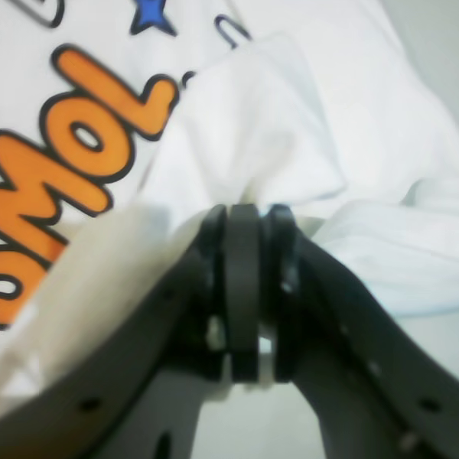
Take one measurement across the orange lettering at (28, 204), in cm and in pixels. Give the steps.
Physical size ≈ 4.4 cm
Endpoints: (6, 240), (55, 161)
Apparent size = √((55 - 6)² + (240 - 161)²) = 93 px
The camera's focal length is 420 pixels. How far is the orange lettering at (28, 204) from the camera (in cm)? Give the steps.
Distance = focal length · physical size / apparent size = 420 · 4.4 / 93 = 19.9 cm
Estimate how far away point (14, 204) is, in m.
0.194
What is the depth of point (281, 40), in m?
0.213
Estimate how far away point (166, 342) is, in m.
0.072
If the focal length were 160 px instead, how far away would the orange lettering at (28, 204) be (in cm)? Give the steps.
Distance = focal length · physical size / apparent size = 160 · 4.4 / 93 = 7.6 cm
